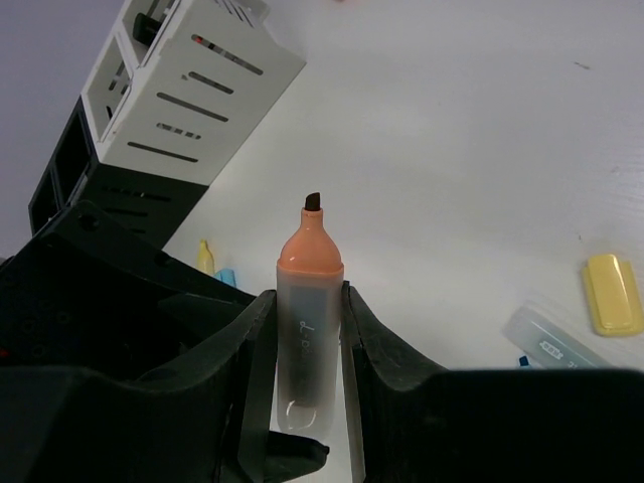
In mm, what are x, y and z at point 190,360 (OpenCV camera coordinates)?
(-27, 24, 82)

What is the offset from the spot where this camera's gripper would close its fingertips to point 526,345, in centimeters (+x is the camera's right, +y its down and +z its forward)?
(13.2, 4.4, 9.8)

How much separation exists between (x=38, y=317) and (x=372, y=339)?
125 mm

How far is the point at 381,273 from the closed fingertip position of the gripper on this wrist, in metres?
0.181

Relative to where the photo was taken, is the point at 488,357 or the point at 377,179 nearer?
the point at 488,357

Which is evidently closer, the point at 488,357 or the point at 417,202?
the point at 488,357

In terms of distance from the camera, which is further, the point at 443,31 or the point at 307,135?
the point at 307,135

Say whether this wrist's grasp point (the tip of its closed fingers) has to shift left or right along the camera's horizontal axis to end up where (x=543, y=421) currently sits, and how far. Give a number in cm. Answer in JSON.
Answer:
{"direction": "right", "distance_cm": 2.3}

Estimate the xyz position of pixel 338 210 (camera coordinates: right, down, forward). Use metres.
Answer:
(0.013, -0.030, 0.355)

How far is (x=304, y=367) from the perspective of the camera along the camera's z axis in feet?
0.486

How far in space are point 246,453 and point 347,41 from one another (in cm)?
36.7

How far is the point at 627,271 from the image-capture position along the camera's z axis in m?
0.214

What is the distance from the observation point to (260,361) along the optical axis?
0.323 feet

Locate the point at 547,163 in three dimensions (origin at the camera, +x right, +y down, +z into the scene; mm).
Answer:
(143, -52, 252)

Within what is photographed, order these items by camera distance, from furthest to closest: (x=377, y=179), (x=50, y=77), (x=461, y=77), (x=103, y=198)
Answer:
(x=50, y=77) > (x=103, y=198) > (x=377, y=179) > (x=461, y=77)

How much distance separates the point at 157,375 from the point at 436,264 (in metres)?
0.250

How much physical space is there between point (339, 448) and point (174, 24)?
37.1cm

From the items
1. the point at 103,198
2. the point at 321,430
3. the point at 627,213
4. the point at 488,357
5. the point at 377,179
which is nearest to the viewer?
the point at 321,430

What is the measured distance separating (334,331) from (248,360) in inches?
2.58

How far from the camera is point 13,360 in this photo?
5.04 inches

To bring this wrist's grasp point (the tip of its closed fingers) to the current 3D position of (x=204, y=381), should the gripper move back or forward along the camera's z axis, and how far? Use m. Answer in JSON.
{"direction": "back", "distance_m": 0.085}

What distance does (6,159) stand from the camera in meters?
0.574

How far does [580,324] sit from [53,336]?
0.268 metres

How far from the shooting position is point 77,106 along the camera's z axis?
0.426 meters

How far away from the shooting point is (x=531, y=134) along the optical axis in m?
0.260

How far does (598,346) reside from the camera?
0.228 metres

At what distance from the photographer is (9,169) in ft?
1.901
